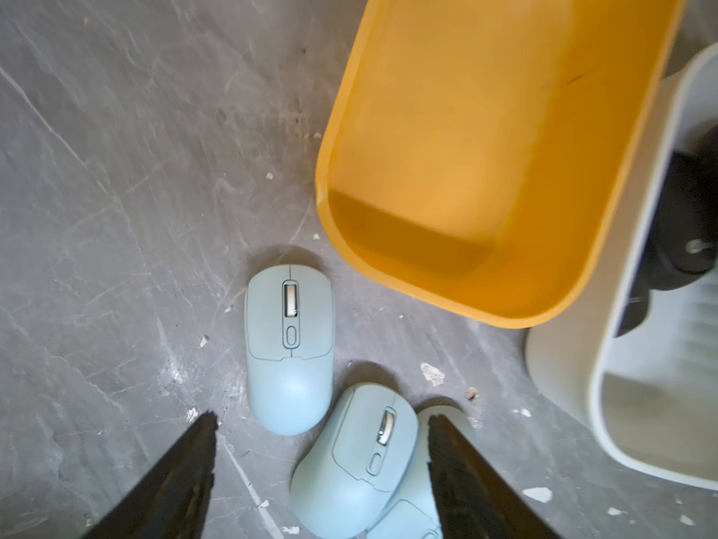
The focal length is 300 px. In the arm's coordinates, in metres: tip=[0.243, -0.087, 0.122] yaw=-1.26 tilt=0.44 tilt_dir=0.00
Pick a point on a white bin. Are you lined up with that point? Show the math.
White bin: at (654, 386)
Spot straight below the gripper: (297, 343)
Offset right in the picture ≈ 0.296 m
Offset up in the picture ≈ -0.056 m
Picture right, in the arm's axes = (cos(yaw), sin(yaw)) = (cos(-1.26), sin(-1.26)) = (0.306, -0.952)
Picture up, in the arm's axes = (-sin(yaw), cos(yaw)) = (0.952, 0.306)
Move = offset right * picture right + offset up * picture up = 0.296 * (0.306, -0.952) + (-0.056) * (0.952, 0.306) = (0.037, -0.299) m
Target = tip + move = (0.243, -0.087) + (0.037, -0.299) = (0.280, -0.386) m
Length of the move = sqrt(0.037^2 + (-0.299)^2) = 0.301 m
Lined up (within 0.02 m)? 0.301 >= 0.02, so no
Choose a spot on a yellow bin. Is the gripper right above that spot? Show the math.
Yellow bin: at (496, 98)
Spot straight below the gripper: (297, 343)
Offset right in the picture ≈ 0.147 m
Offset up in the picture ≈ 0.153 m
Picture right, in the arm's axes = (cos(yaw), sin(yaw)) = (cos(-1.26), sin(-1.26)) = (0.306, -0.952)
Picture up, in the arm's axes = (-sin(yaw), cos(yaw)) = (0.952, 0.306)
Move = offset right * picture right + offset up * picture up = 0.147 * (0.306, -0.952) + 0.153 * (0.952, 0.306) = (0.191, -0.093) m
Target = tip + move = (0.243, -0.087) + (0.191, -0.093) = (0.434, -0.180) m
Length of the move = sqrt(0.191^2 + (-0.093)^2) = 0.212 m
Lined up (within 0.02 m)? 0.212 >= 0.02, so no
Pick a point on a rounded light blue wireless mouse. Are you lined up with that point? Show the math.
Rounded light blue wireless mouse: at (409, 519)
Spot straight below the gripper: (297, 343)
Offset right in the picture ≈ 0.070 m
Offset up in the picture ≈ -0.111 m
Picture right, in the arm's axes = (cos(yaw), sin(yaw)) = (cos(-1.26), sin(-1.26)) = (0.306, -0.952)
Picture up, in the arm's axes = (-sin(yaw), cos(yaw)) = (0.952, 0.306)
Move = offset right * picture right + offset up * picture up = 0.070 * (0.306, -0.952) + (-0.111) * (0.952, 0.306) = (-0.084, -0.101) m
Target = tip + move = (0.243, -0.087) + (-0.084, -0.101) = (0.159, -0.188) m
Length of the move = sqrt((-0.084)^2 + (-0.101)^2) = 0.131 m
Lined up (within 0.02 m)? 0.131 >= 0.02, so no
